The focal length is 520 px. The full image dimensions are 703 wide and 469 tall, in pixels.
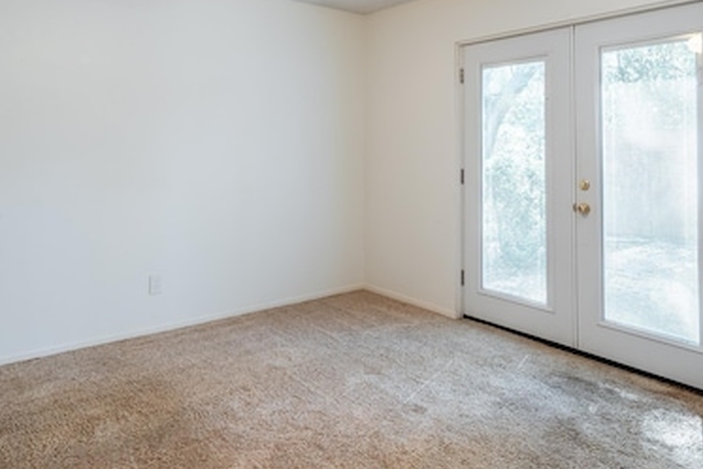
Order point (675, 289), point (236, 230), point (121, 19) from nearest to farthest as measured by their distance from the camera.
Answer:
point (675, 289), point (121, 19), point (236, 230)

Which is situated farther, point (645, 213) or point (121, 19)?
point (121, 19)

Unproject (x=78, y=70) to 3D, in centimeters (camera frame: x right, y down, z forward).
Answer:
(-171, -104, 326)

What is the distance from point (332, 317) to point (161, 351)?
120 cm

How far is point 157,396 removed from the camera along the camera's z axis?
2820 millimetres

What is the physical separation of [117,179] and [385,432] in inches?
92.4

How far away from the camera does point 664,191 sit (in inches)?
108

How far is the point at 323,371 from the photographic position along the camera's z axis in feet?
10.1

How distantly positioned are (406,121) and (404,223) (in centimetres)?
85

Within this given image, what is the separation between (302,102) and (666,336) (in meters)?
3.03

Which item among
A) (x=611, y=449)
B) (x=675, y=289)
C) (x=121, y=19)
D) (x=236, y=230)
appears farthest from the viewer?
(x=236, y=230)

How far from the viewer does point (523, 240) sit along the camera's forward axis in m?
3.52

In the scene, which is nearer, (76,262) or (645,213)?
(645,213)

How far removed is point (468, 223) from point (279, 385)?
1.80m

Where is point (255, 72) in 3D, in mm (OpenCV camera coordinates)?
(-742, -1273, 3973)

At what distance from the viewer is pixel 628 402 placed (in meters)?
2.63

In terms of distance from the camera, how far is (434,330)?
3.70 meters

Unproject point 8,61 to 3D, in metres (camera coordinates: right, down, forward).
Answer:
(-1.99, -1.02, 3.03)

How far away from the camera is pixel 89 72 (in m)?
3.29

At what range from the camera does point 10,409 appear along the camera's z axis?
271 centimetres

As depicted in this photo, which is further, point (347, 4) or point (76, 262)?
point (347, 4)

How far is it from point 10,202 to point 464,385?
280 cm

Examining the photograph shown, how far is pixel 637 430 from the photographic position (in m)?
2.38
